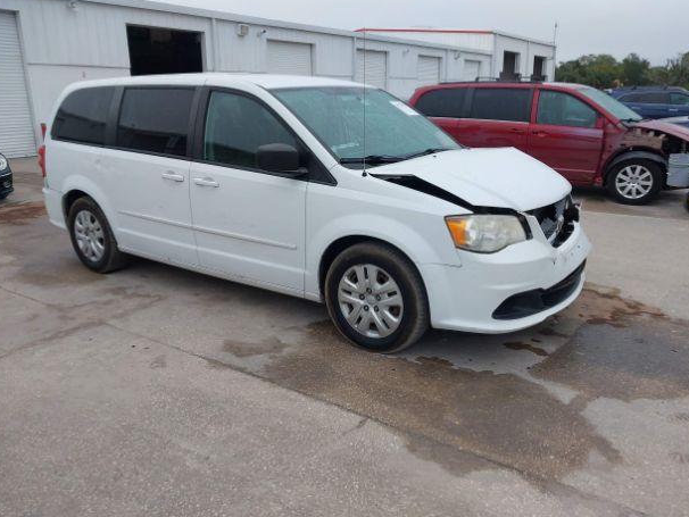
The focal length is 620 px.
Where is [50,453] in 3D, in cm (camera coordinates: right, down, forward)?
(-145, 96, 306)

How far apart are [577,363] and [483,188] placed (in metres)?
1.28

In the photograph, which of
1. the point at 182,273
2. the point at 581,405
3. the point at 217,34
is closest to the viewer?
the point at 581,405

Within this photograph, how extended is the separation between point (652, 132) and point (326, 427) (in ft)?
25.2

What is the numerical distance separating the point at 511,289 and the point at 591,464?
1.10 m

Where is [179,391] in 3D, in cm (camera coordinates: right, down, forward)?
(-97, 78, 365)

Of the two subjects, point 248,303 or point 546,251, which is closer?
point 546,251

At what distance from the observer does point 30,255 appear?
6.75 m

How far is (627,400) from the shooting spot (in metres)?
3.47

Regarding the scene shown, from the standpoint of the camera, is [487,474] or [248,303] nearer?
[487,474]

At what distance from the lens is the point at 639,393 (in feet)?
11.6

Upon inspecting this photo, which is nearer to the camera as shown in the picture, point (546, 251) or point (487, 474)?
point (487, 474)

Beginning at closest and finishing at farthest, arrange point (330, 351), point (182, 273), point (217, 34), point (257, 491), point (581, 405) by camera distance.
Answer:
point (257, 491) → point (581, 405) → point (330, 351) → point (182, 273) → point (217, 34)

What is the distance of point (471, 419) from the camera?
3.31 meters

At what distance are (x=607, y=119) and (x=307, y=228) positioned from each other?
261 inches

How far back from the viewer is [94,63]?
15.5m

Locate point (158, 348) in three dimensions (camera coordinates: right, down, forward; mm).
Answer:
(-1274, 616, 4257)

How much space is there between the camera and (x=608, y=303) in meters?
5.02

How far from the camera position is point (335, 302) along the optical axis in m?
4.19

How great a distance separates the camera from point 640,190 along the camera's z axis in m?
9.12

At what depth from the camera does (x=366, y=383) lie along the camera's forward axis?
371 centimetres

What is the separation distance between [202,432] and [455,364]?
64.5 inches

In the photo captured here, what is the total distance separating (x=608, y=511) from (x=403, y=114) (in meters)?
3.45
